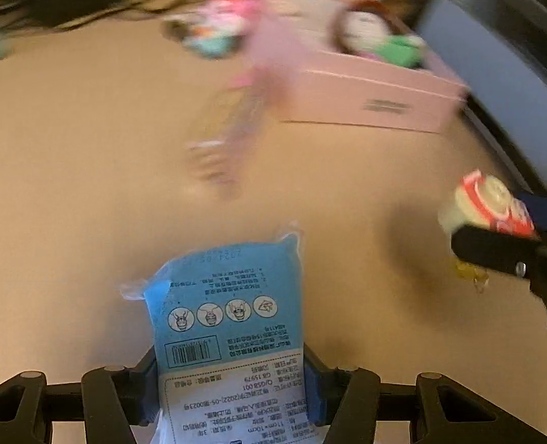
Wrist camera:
the spot at pixel column 407, row 373 or the spot at pixel column 270, row 421 nearer to camera
Reply in plain English. Answer: The nearer one is the spot at pixel column 270, row 421.
Please determine how far apart the spot at pixel column 407, row 373 and the spot at pixel column 118, row 337 are. Reply in plain English. Answer: Best guess: 6.4 inches.
The spot at pixel column 270, row 421 to the spot at pixel column 436, row 86, how far? Reply in plain English. Answer: 13.0 inches or so.
what depth is the spot at pixel column 272, row 114 at
Reply in plain English. Answer: Estimated at 12.2 inches.
How do the spot at pixel column 118, row 337 and the spot at pixel column 166, row 351 compare, which is closer to the camera? Reply in plain English. Answer: That's the spot at pixel column 166, row 351.
i need the depth for the spot at pixel column 356, row 45
Reply in plain English. Answer: About 15.7 inches.
I want to know how far the spot at pixel column 436, row 86 is from the camera. Reply in plain English. Answer: Its depth is about 12.8 inches.
